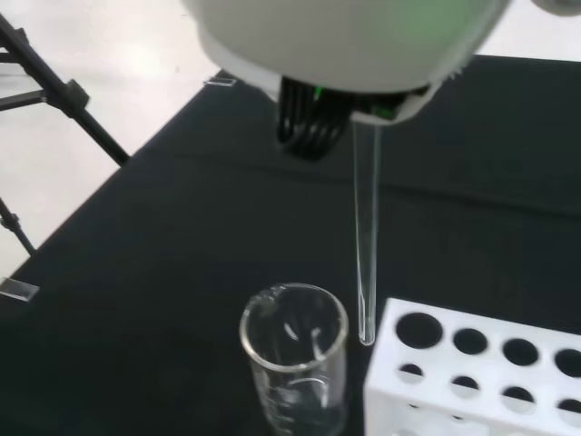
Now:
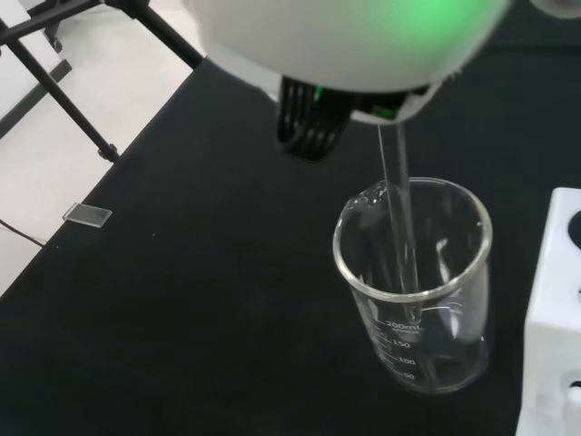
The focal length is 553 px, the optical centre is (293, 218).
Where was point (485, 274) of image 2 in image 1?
[342, 355]
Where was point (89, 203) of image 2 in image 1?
[17, 278]
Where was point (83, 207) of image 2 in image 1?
[11, 282]
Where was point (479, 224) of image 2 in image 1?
[339, 319]
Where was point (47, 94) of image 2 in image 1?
out of view
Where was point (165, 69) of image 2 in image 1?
[70, 140]
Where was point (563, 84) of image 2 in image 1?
[410, 215]
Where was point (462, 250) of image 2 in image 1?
[327, 336]
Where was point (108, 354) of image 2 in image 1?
[34, 415]
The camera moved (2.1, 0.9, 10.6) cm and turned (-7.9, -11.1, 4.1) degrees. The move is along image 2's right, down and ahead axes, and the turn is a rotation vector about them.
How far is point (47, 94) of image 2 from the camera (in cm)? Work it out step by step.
In image 1: out of view, so can't triangulate
Depth ≈ 222.3 cm
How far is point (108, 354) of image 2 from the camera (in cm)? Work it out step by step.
In image 1: (34, 415)
Lens distortion: small
Corrected for the turn = (34, 415) rotated by (7.9, 11.1, -4.1) degrees = (173, 335)
Disparity in x = 173 − 108 = 65 px
Pixels from centre = 173 − 293 = -120 px
Depth = (focal length × move right − pixels from centre × move ahead) / disparity = (553 × 2.1 − (-120) × 10.6) / 65 = (1161.3 − (-1272)) / 65 = 2433.3 / 65 = 37.4 cm
